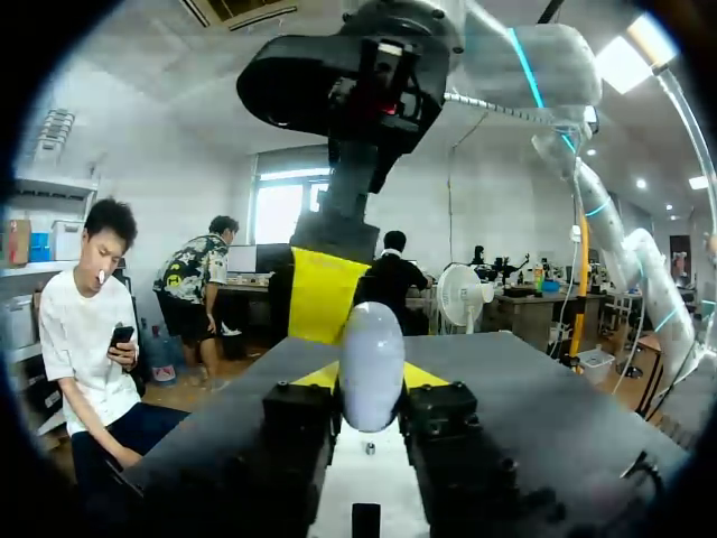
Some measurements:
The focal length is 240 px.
Question: I want the depth gap: how far behind point 300,343 is point 214,223?
Answer: 88 cm

Question: what depth is point 539,324 at
Answer: 128 cm

Question: Compute the depth of point 548,254 in camera coordinates.
Answer: 258 cm

Question: What depth does the camera see point 486,164 at?
Answer: 265 cm

Question: From where this photo was taken, how far away is point 471,195?
Answer: 272 cm

Question: How distant is point 214,223 from point 486,164?
Answer: 319 cm

